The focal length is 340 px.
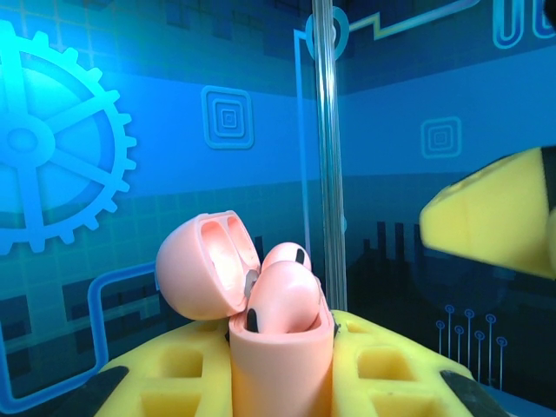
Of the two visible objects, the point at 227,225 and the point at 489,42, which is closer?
the point at 227,225

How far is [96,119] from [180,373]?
1.688 feet

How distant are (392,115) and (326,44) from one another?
236mm

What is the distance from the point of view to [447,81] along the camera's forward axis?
2.081ft

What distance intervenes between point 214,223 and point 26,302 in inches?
19.31

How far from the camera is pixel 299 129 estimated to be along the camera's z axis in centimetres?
78.5

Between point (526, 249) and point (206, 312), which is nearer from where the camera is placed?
point (206, 312)

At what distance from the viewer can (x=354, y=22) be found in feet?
2.48

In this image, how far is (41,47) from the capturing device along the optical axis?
0.44m

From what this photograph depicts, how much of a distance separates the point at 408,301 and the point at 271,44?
0.63 metres

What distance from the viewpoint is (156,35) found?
21.64 inches

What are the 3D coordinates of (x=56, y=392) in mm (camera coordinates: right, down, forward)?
(-306, 255, 464)

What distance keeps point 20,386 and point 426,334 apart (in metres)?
0.72

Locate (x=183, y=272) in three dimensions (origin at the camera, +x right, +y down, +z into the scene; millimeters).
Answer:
(-18, 12, 66)

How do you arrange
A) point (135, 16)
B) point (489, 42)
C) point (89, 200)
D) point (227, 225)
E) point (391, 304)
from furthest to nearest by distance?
1. point (391, 304)
2. point (489, 42)
3. point (135, 16)
4. point (89, 200)
5. point (227, 225)

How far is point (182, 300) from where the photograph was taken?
0.07 metres

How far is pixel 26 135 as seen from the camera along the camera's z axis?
435 millimetres

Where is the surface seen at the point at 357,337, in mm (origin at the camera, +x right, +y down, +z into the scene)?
(17, 28, 73)

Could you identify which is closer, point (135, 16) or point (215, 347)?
point (215, 347)

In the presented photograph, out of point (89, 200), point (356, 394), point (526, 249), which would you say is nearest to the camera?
point (356, 394)

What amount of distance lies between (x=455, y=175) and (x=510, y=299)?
0.800 feet

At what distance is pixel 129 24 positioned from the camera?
20.44 inches

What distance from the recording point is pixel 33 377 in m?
0.45
